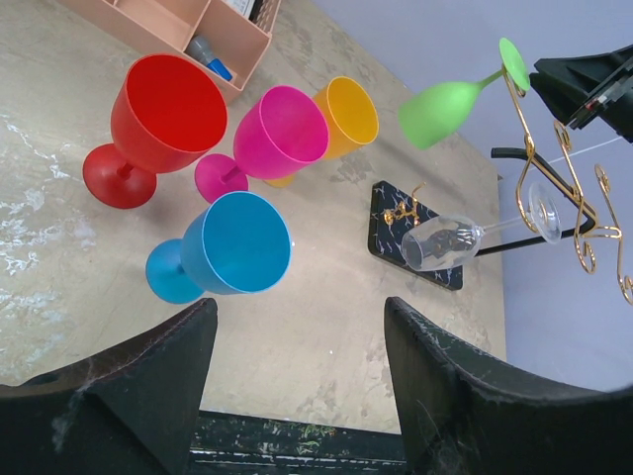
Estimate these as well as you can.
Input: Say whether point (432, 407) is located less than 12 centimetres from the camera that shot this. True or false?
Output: true
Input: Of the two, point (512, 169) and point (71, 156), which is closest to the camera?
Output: point (71, 156)
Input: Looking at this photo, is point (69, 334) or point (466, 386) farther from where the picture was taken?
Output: point (69, 334)
